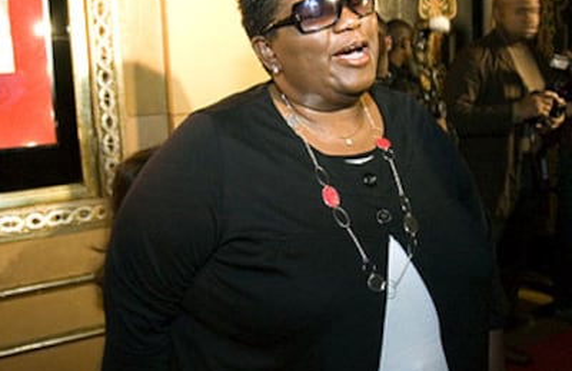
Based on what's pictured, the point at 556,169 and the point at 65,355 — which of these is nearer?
the point at 65,355

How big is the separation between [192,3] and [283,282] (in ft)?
7.66

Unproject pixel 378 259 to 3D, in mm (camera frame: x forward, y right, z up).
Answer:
(1318, 169, -137)

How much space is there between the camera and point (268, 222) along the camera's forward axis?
1256 millimetres

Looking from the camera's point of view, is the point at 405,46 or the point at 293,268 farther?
the point at 405,46

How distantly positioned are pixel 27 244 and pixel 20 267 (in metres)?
0.11

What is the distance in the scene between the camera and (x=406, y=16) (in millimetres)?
4985

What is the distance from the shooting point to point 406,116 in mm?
1555

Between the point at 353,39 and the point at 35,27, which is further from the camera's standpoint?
the point at 35,27

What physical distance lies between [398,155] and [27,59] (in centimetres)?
215

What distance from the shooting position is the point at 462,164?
1595mm

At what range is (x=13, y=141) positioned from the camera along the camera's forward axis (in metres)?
3.04

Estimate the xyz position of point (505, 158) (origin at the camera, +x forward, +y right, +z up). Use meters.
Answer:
(3.66, 1.11, 0.14)

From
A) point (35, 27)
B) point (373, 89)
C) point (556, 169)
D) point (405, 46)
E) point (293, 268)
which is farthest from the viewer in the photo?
point (556, 169)

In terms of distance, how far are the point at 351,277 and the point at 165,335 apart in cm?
38

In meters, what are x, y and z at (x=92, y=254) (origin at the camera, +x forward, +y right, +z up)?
(3.29, -0.92, -0.33)

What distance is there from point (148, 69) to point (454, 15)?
9.41 ft

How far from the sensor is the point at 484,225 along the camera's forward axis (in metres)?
1.57

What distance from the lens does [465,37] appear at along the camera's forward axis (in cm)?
543

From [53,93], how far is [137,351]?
207cm

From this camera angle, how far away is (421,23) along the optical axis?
195 inches

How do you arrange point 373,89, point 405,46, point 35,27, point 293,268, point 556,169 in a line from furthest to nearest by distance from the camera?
point 556,169, point 405,46, point 35,27, point 373,89, point 293,268

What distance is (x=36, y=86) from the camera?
3.08 metres
